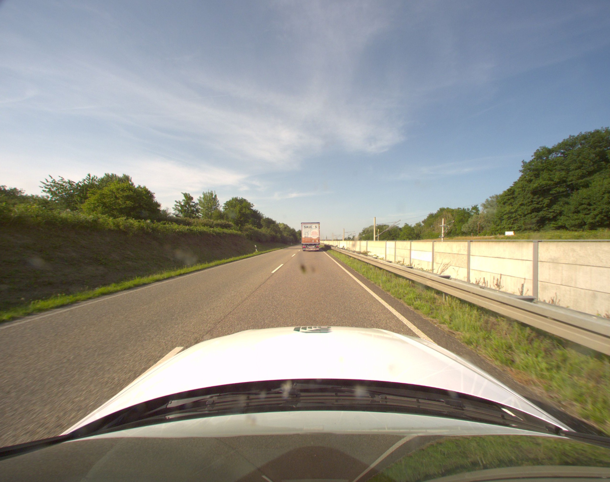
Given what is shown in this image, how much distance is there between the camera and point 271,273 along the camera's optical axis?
10.6 meters

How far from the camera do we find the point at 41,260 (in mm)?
8316

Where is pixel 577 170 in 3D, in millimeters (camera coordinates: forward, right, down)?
(44506, 52216, -13221)

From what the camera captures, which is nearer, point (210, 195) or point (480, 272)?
point (480, 272)

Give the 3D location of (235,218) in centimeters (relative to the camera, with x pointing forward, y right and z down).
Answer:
(4202, -1352, -382)

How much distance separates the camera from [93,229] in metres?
12.3

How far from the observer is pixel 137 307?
5321 mm

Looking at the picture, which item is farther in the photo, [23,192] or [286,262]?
[23,192]

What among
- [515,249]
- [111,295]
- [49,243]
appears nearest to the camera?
[111,295]

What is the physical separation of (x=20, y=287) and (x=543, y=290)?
21.1 meters

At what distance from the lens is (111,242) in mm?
12426

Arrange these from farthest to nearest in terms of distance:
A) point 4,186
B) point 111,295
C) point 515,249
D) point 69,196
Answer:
point 4,186 → point 69,196 → point 515,249 → point 111,295

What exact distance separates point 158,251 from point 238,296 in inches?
472

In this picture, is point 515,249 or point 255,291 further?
point 515,249

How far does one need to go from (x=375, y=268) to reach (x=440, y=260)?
42.2 feet

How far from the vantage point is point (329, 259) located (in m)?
18.7

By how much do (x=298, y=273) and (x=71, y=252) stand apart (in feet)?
32.0

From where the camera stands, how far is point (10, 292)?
6.59m

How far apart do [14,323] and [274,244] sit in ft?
185

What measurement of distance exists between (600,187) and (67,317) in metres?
64.0

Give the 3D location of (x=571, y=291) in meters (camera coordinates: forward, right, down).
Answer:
(10.31, 11.86, 2.30)

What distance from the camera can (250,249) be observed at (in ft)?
113

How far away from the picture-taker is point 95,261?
10124mm
